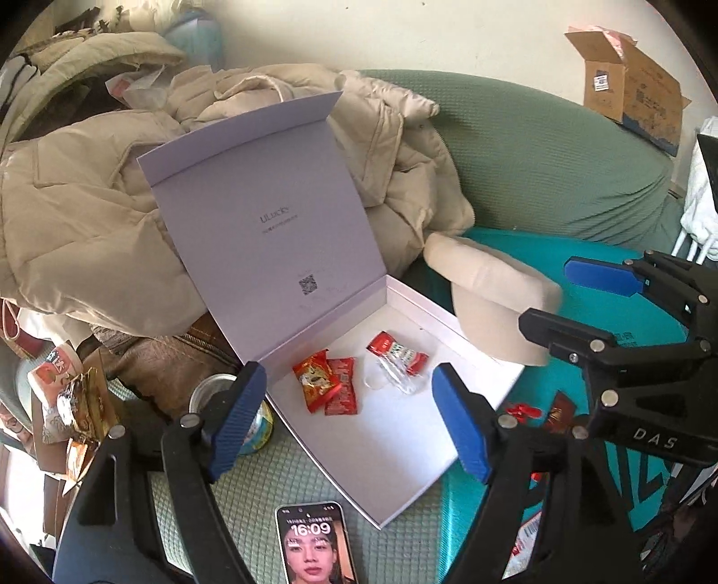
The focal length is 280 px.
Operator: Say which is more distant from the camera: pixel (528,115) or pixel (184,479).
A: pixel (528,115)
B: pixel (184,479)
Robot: A
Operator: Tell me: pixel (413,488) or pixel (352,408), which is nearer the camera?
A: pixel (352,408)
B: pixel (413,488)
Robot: B
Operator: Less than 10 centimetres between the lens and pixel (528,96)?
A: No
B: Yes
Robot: A
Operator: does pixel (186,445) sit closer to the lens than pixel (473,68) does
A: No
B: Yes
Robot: B
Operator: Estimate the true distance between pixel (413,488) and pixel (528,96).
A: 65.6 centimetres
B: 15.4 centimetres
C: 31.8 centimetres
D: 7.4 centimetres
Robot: A
